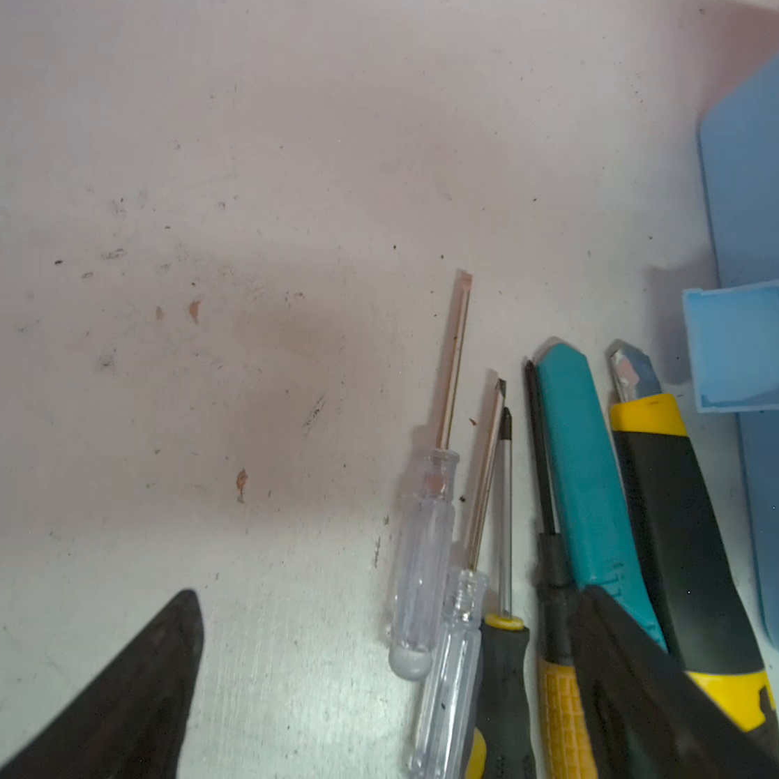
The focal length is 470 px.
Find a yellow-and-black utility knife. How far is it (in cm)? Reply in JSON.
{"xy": [674, 527], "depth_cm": 19.1}
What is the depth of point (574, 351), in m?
0.202
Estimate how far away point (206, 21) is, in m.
0.199
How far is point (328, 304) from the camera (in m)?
0.190
